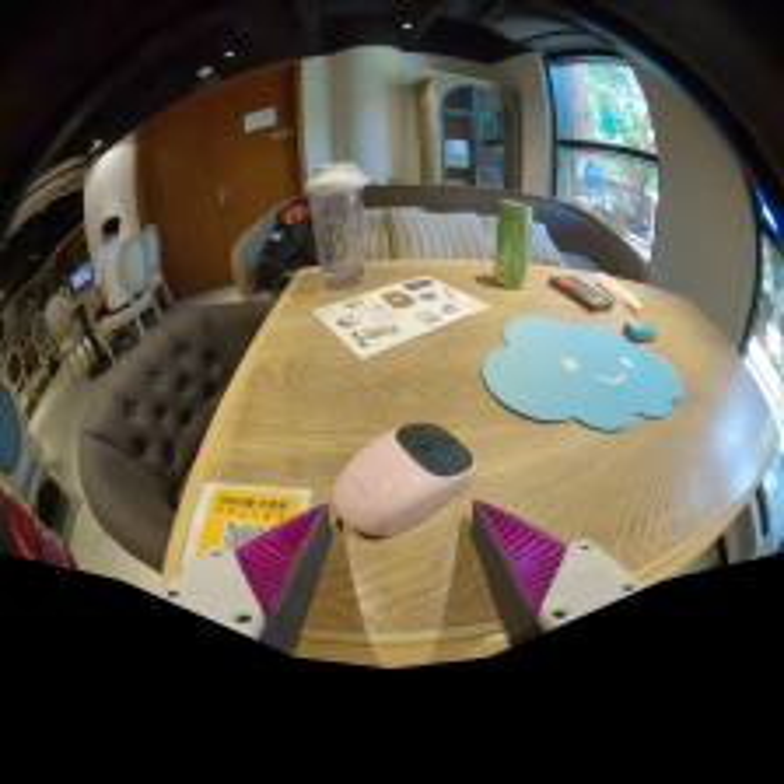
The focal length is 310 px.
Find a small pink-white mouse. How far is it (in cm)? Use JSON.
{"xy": [411, 470], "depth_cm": 19.4}
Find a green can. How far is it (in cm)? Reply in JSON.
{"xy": [516, 218], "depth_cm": 39.7}
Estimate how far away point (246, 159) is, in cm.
202.0
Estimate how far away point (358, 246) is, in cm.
46.1
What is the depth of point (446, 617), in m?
0.144
